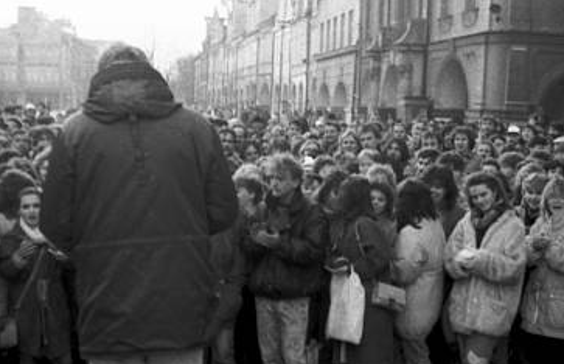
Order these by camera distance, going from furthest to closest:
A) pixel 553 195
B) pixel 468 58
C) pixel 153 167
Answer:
pixel 468 58
pixel 553 195
pixel 153 167

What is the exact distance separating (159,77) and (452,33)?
31.2m

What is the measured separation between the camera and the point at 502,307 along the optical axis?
7283 mm

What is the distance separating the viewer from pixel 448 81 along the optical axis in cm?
3561

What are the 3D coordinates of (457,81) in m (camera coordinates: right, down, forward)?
(6.45, -3.68, 35.39)

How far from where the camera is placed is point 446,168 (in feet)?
27.0

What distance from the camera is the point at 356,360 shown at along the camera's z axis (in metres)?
7.51

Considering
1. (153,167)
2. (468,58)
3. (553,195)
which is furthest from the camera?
(468,58)

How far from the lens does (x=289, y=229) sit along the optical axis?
23.7 ft

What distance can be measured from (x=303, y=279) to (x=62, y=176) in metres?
3.52

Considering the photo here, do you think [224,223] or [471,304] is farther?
[471,304]

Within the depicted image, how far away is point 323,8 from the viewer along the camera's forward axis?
57.0 metres

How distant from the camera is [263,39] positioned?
246 feet

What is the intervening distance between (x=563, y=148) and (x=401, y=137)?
3895 millimetres

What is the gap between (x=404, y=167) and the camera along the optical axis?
1249cm

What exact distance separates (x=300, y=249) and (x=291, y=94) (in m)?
55.1

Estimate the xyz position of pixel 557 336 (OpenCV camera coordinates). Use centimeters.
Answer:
(214, 120, 731)

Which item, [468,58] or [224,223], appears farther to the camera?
[468,58]

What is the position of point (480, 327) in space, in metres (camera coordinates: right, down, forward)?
(1.53, 1.11, 7.26)

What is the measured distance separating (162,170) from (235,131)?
36.4ft

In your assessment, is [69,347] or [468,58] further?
[468,58]

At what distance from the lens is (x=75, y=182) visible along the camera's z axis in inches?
157

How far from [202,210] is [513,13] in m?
28.2
